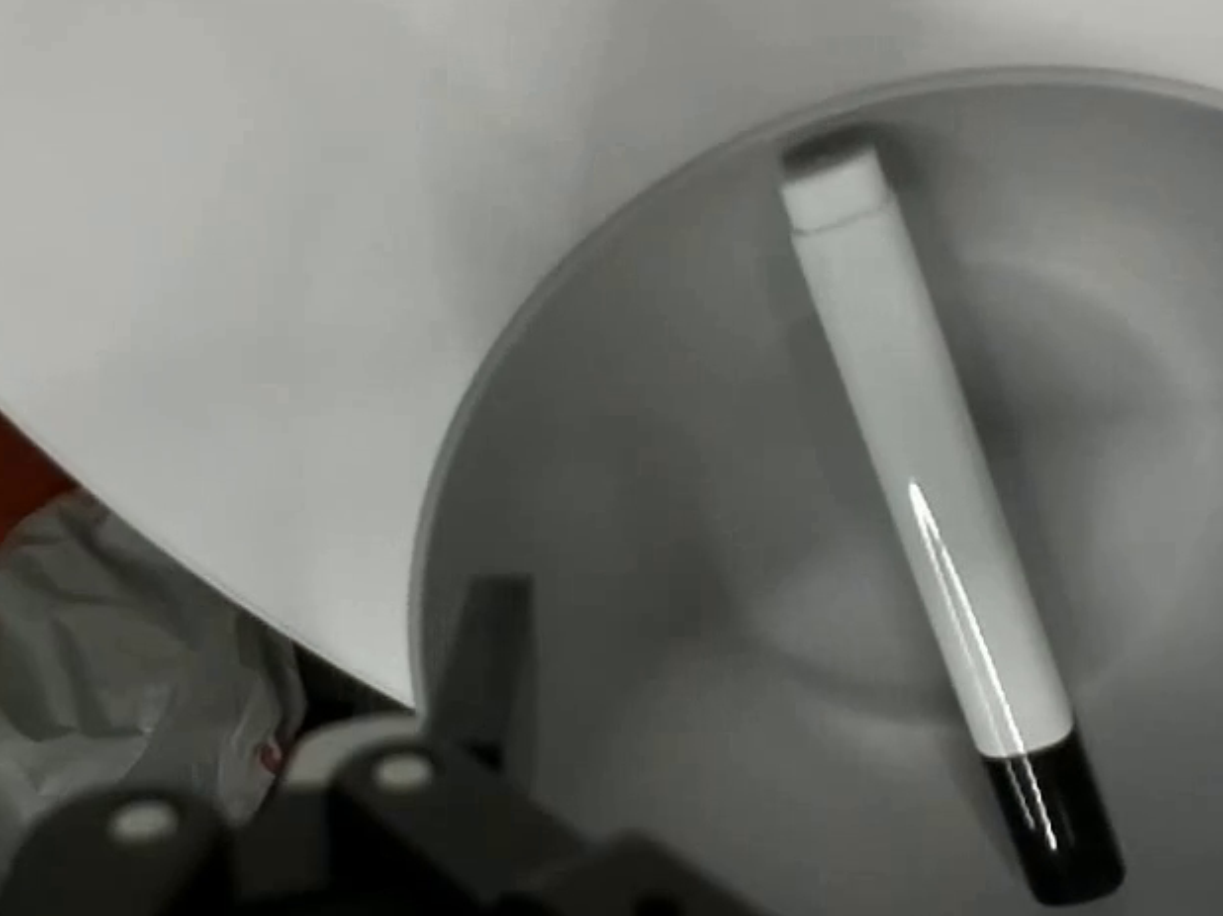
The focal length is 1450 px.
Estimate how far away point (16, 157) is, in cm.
25.3
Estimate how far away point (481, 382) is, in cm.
19.1
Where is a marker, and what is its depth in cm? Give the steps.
Position in the image: (844, 212)
Opposite edges: (901, 538), (998, 504)
Size in the image = √((998 - 901)² + (538 - 504)²) = 103 px
True size ≈ 1.6 cm
Distance = focal length × true size / size in the image = 1450 × 1.6 / 103 = 22.5 cm
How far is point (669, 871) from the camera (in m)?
0.096
